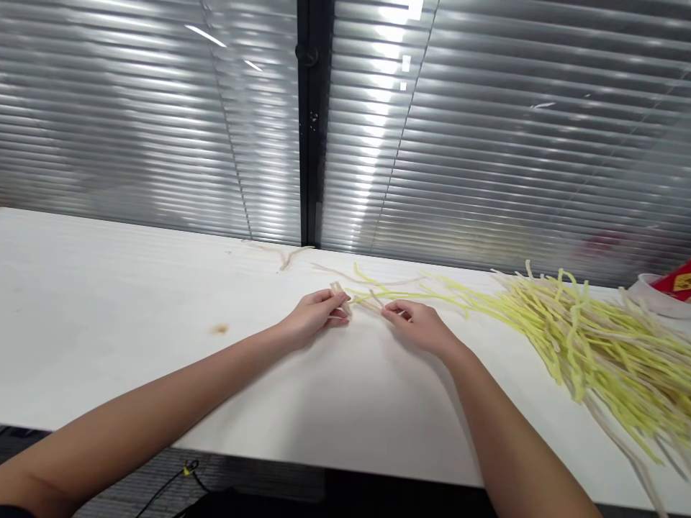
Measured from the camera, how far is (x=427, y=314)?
12.31 inches

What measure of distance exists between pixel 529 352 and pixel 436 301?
0.178m

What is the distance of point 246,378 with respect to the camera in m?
0.263

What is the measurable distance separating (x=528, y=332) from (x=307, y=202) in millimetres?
546

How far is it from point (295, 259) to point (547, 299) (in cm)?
52.7

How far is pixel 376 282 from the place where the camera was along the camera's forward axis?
48.2 centimetres

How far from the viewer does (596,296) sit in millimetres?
499

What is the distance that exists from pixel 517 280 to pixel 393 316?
0.361m

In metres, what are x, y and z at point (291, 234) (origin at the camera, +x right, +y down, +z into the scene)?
(-0.140, -0.085, 0.611)

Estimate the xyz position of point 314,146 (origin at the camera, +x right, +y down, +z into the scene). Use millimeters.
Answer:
(-56, -277, 419)

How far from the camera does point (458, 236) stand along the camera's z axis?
1.883 ft

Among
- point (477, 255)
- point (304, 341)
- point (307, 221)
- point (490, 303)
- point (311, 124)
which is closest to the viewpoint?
point (304, 341)

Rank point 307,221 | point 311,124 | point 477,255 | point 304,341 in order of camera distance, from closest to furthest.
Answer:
point 304,341 → point 311,124 → point 307,221 → point 477,255

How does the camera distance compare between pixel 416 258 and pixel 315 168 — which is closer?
pixel 315 168

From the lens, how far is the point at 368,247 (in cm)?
62.9

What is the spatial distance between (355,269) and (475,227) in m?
0.338

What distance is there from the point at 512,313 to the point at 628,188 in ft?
1.423

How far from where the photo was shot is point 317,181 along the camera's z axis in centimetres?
47.3

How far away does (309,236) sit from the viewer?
0.578 metres

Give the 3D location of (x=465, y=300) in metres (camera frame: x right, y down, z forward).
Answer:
(0.240, 0.109, 0.440)

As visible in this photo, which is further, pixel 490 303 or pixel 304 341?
pixel 490 303

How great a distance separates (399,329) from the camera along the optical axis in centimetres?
32.4
